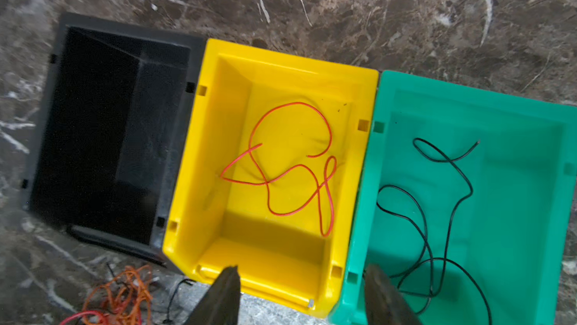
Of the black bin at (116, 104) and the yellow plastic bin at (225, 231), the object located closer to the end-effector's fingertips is the yellow plastic bin.
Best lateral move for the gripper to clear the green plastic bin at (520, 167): left.
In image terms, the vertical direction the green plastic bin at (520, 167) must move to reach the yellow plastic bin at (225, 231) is down.
